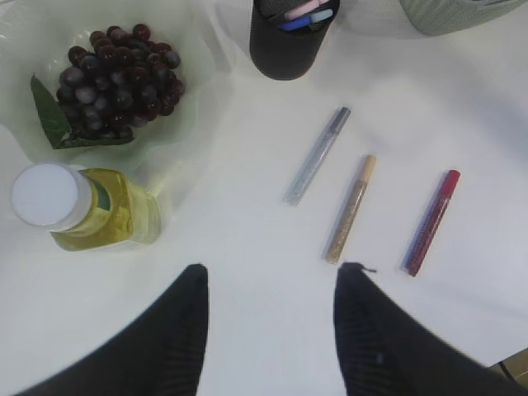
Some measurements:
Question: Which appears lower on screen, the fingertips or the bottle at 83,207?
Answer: the fingertips

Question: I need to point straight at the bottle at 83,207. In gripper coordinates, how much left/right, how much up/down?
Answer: 112 millimetres to the left, 28 millimetres down

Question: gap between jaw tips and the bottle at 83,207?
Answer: 168 millimetres

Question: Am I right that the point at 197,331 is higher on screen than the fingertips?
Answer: no

